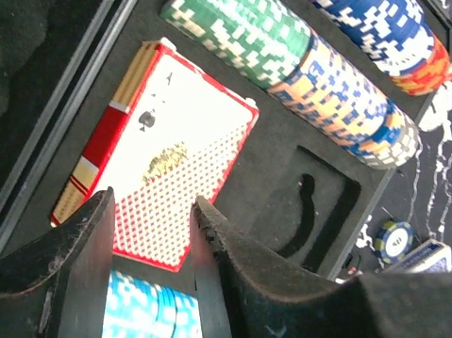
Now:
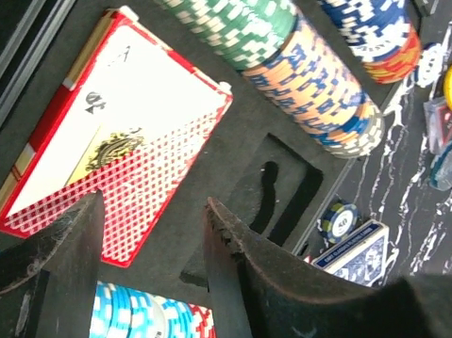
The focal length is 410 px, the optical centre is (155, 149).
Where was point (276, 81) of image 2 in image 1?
[298, 96]
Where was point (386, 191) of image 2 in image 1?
[444, 210]
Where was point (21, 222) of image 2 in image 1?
hidden
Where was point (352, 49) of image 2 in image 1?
[377, 64]
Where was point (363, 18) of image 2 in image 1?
[381, 34]
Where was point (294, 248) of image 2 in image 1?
[337, 260]
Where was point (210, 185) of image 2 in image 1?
[245, 194]
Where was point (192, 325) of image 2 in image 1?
hidden
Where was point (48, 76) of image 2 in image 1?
[96, 99]
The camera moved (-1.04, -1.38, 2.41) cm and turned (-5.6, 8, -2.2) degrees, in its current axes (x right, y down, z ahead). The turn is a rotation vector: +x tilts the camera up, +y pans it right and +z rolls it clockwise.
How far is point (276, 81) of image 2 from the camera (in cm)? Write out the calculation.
Same point in image 1: (298, 96)
Lens distortion: small
With the camera's turn undone = (298, 96) rotated by (5.6, -8, 2.2) degrees = (241, 62)
Disparity in x = 241 − 276 = -35 px
Pixels from centre = 241 − 155 = 86 px
Depth = (focal length × move right − pixels from centre × move ahead) ÷ disparity = (410 × (-1.04) − 86 × 2.41) ÷ (-35) = (-426.4 − 207.26) ÷ (-35) = -633.66 ÷ (-35) = 18.1 cm
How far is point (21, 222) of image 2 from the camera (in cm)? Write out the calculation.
Same point in image 1: hidden, so can't triangulate
Depth by eye ≈ 14.9 cm
